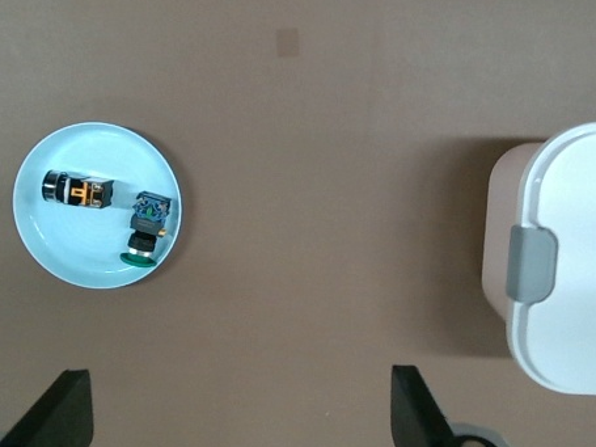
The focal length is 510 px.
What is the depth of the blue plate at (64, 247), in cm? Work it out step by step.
Real size ≈ 18.7 cm
Edges: (37, 145), (158, 266)
Apparent size = √((158 − 37)² + (266 − 145)²) = 171 px
Depth = focal length × real size ÷ apparent size = 510 × 18.7 ÷ 171 = 55.8 cm
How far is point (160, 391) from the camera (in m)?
0.60
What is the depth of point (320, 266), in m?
0.58
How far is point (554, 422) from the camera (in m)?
0.60
